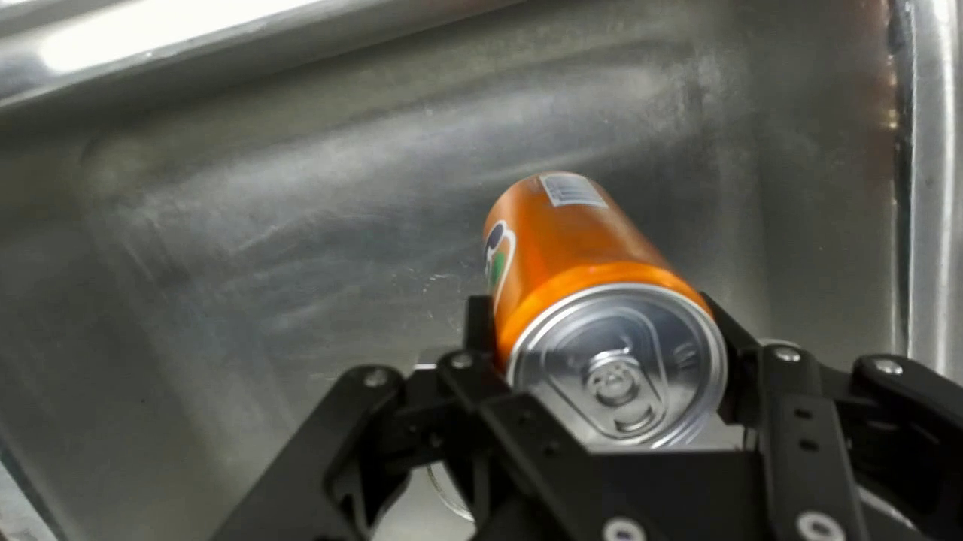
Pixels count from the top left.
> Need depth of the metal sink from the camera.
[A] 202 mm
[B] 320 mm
[B] 320 mm
